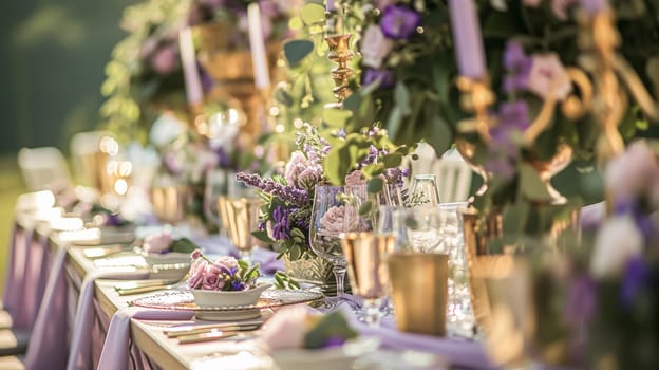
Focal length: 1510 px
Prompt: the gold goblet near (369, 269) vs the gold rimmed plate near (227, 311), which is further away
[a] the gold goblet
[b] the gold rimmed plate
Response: b

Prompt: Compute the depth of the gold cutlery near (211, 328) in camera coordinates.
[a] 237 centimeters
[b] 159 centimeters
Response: a

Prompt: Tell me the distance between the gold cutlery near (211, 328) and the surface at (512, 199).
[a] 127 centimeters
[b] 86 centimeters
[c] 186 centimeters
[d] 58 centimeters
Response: d

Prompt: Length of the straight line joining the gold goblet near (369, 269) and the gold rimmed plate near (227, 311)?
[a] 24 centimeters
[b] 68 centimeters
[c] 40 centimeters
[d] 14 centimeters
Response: c

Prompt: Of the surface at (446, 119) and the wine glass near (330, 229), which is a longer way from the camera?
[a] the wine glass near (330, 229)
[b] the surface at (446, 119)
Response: a

